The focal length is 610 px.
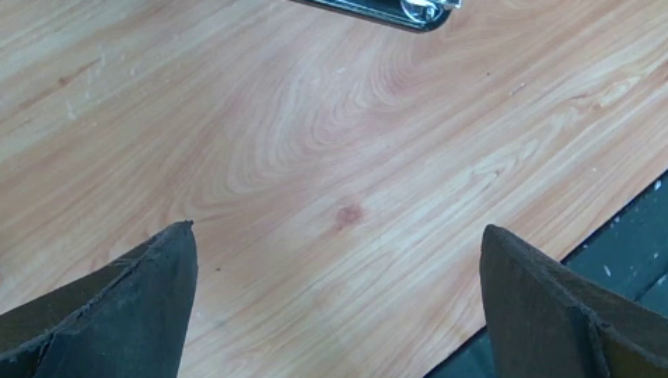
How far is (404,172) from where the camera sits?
0.345m

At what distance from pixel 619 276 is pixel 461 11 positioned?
8.63 inches

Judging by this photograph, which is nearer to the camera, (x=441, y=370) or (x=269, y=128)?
(x=269, y=128)

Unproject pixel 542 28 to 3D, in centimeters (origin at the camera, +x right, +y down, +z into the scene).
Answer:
(12.8, -9.9, 36.6)

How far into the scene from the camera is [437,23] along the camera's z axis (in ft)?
1.084

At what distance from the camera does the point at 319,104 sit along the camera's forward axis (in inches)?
12.61

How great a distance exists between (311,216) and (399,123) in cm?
7.2

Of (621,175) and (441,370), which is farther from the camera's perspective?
(621,175)

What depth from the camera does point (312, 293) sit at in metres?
0.336

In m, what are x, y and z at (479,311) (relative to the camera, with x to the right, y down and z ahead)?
(0.091, 0.077, 0.381)

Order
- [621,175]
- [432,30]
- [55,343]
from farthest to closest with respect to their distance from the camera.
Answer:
[621,175]
[432,30]
[55,343]

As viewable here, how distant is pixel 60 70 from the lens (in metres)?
0.271

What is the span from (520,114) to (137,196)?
228 millimetres

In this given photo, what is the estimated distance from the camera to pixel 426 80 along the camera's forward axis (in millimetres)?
342

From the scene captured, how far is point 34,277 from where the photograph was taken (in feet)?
0.923

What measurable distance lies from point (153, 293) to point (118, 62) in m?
0.194

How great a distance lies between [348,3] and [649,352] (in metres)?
0.260

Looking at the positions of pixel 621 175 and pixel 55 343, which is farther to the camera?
pixel 621 175

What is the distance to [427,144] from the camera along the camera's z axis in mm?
349

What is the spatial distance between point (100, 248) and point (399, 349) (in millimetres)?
180

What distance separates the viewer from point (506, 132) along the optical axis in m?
0.368

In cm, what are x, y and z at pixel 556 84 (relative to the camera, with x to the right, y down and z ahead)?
(14.0, -6.6, 37.7)

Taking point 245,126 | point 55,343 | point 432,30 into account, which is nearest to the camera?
point 55,343
